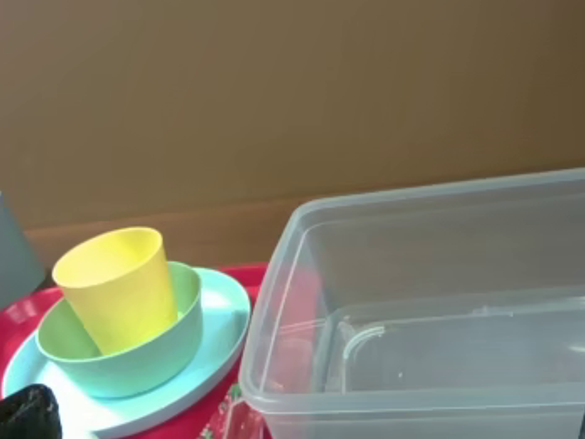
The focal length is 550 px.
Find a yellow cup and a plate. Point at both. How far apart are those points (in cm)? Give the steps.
Yellow cup: at (118, 322), depth ≈ 35.8 cm
Plate: at (114, 418), depth ≈ 34.9 cm
Offset in the image plane ≈ 6.0 cm
Depth offset = 35.8 - 34.9 = 0.9 cm
Straight-line distance = sqrt(offset in the image plane^2 + depth offset^2) = sqrt(6.0^2 + 0.9^2) = 6.1 cm
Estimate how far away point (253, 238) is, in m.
0.558
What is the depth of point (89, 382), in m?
0.351
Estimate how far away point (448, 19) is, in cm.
52.8
